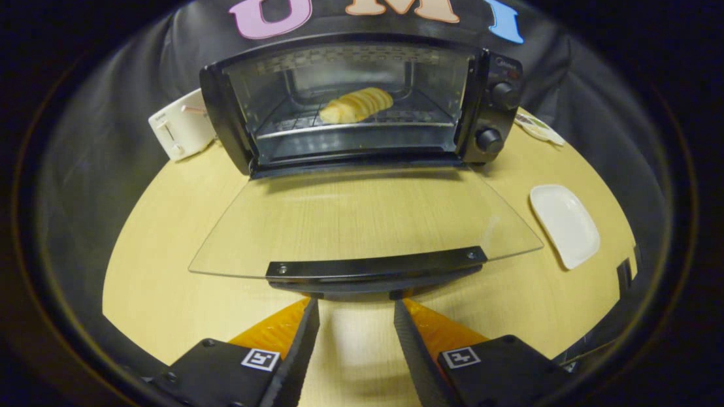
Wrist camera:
1. Which one is more distant from the lens: point 240,326 or point 425,124?
Point 425,124 is the farther one.
2. Estimate how far from the lens point 526,234 is.
18.7 centimeters from the camera.
3. Depth ordering question: point 465,234 in front of point 306,287 relative to the camera?
No
